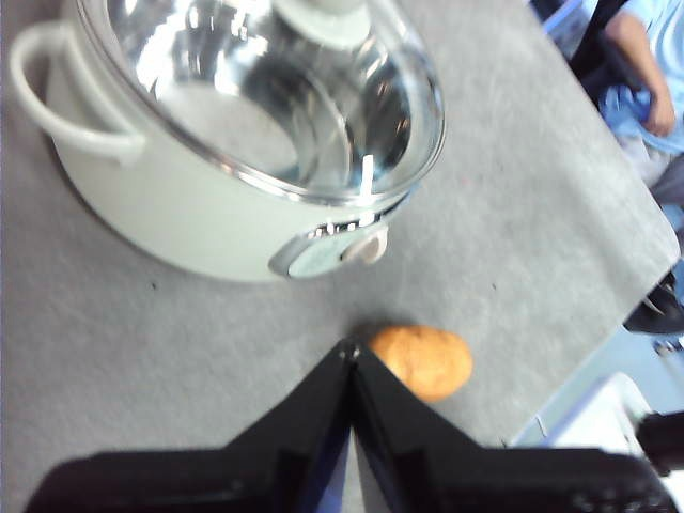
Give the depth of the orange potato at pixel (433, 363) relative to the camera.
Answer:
381 millimetres
